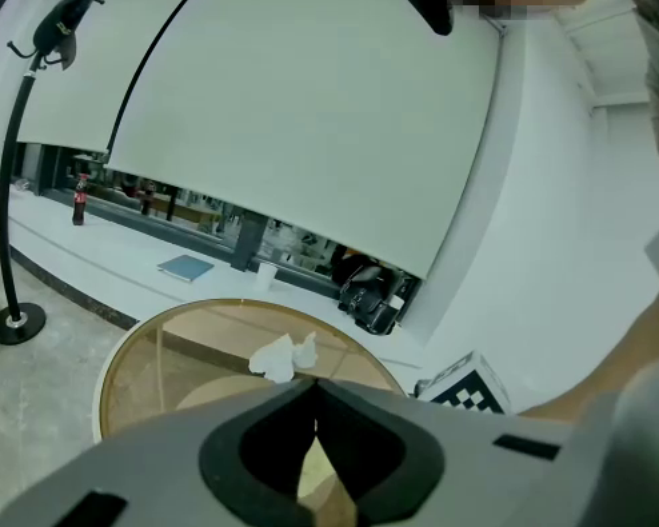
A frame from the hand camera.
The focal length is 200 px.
> Check: pixel [135, 320] nearer than 36 centimetres to camera?
A) Yes
B) No
B
> Is pixel [304, 270] less than 72 centimetres out from the lens?
A) Yes
B) No
B
> Could you work out the distance between pixel [318, 302] and pixel [164, 256]?
A) 72.6 centimetres
B) 33.2 centimetres
A
> Need depth of pixel [398, 270] from the camera.
A) 252.8 centimetres
B) 56.0 centimetres
C) 92.5 centimetres
D) 153.0 centimetres
C
> Looking at this photo, what's the depth of pixel [318, 302]?
A) 45.8 centimetres
B) 94.5 centimetres
B
> Where along the depth axis is pixel [200, 324], counting from the camera?
A) 40.6 centimetres
B) 68.9 centimetres
A
